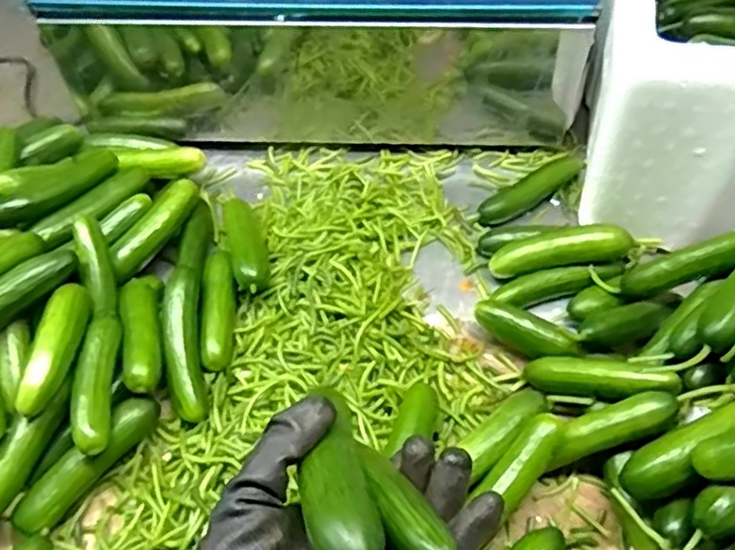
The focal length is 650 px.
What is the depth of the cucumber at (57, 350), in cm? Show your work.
Opposite edges: (78, 284), (27, 417)
True size ≈ 10.1 cm
Apparent size = √((78 - 27)² + (417 - 284)²) = 142 px
Depth = focal length × true size / apparent size = 650 × 10.1 / 142 = 46.2 cm
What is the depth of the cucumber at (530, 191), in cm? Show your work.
Opposite edges: (478, 221), (582, 160)
True size ≈ 11.6 cm
Apparent size = √((582 - 478)² + (221 - 160)²) = 121 px
Depth = focal length × true size / apparent size = 650 × 11.6 / 121 = 62.3 cm
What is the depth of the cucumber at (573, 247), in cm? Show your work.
Opposite edges: (488, 268), (659, 240)
True size ≈ 14.8 cm
Apparent size = √((659 - 488)² + (268 - 240)²) = 173 px
Depth = focal length × true size / apparent size = 650 × 14.8 / 173 = 55.6 cm
